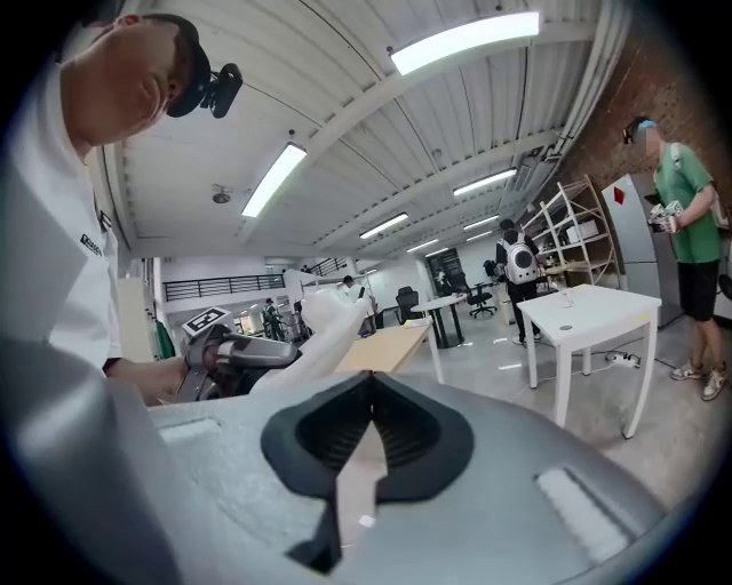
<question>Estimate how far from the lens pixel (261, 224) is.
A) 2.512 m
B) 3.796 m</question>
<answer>A</answer>
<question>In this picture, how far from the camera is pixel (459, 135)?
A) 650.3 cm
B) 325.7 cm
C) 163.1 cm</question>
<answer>C</answer>
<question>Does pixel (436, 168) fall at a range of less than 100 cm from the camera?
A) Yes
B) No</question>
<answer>B</answer>
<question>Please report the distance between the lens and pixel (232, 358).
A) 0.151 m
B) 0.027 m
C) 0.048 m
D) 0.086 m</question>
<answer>A</answer>
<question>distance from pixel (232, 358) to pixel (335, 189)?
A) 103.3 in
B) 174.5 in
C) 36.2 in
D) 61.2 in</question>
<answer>A</answer>
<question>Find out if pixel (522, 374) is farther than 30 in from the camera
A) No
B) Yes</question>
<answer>B</answer>
